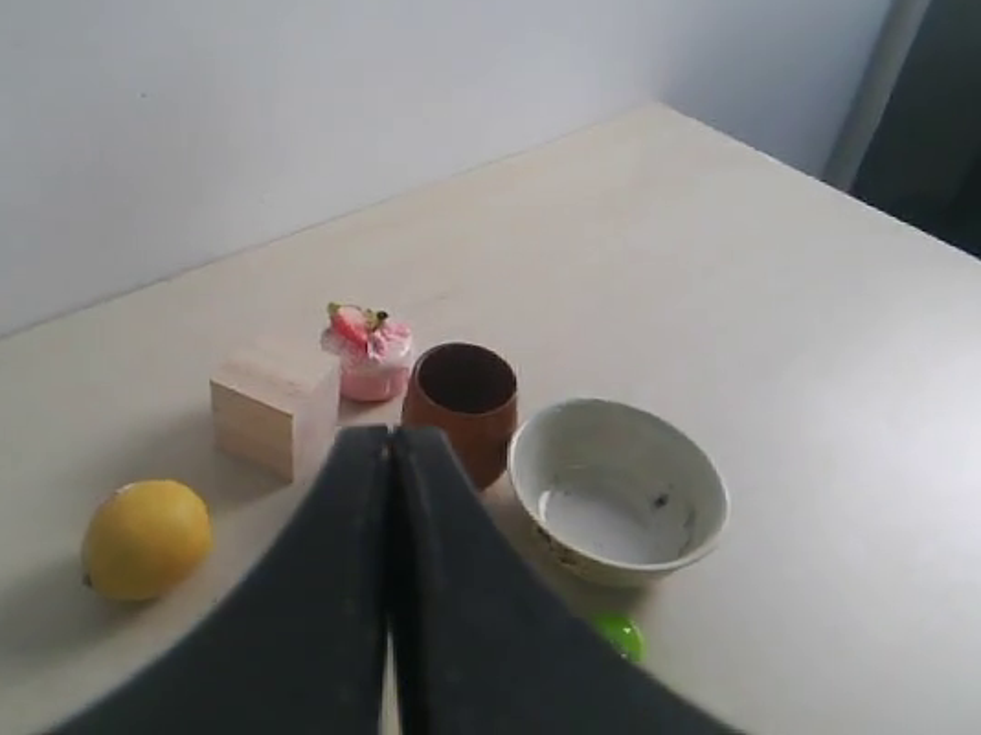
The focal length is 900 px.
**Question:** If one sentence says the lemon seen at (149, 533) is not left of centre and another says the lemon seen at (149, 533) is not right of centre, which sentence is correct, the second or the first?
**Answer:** The second.

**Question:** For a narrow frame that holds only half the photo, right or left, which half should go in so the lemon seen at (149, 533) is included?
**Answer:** Left.

